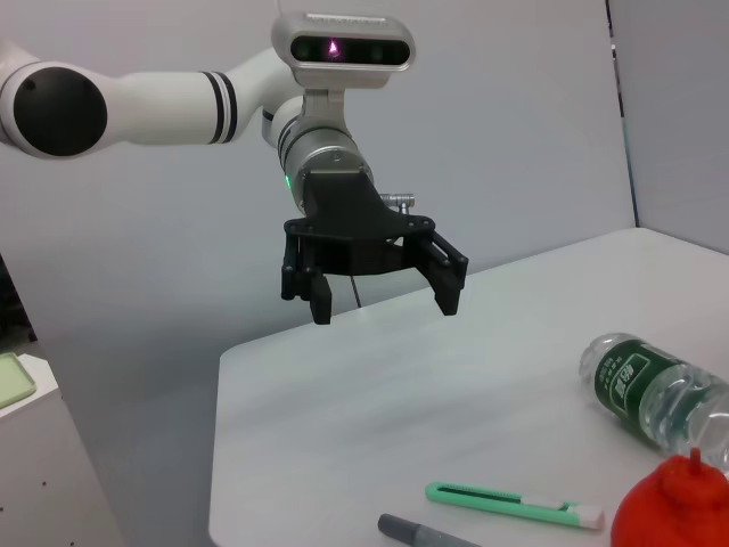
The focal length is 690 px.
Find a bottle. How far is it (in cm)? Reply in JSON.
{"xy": [664, 396], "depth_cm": 46.1}
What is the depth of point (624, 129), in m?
0.923
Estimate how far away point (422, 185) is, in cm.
90.3
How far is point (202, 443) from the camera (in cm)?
94.2
